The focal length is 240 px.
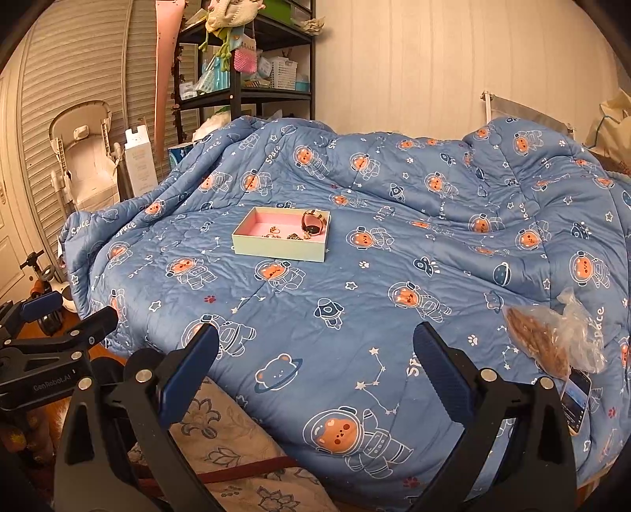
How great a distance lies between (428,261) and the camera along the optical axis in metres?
0.49

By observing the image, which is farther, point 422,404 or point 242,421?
point 422,404

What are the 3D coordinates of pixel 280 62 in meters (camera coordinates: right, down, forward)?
(-0.196, -1.111, 1.067)

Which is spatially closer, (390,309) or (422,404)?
(422,404)

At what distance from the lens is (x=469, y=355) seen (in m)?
0.29

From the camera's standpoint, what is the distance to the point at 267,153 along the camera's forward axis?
73.1cm

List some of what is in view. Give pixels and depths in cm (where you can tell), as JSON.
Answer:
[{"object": "phone", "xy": [576, 402]}, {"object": "blue astronaut-print quilt", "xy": [394, 276], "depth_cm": 45.3}]

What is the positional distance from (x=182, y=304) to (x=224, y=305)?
0.259 feet

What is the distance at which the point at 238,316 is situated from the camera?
362 mm

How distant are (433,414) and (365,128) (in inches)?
63.30

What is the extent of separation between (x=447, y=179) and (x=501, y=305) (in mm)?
477

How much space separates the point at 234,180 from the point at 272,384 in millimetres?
629

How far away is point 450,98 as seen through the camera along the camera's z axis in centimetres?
107.0

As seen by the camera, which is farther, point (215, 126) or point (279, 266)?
point (215, 126)

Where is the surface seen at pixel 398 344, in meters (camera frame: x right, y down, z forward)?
(0.122, 0.131, 0.321)

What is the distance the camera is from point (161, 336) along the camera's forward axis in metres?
0.33

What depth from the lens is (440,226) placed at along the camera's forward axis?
0.64m

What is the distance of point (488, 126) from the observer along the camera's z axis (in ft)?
2.06
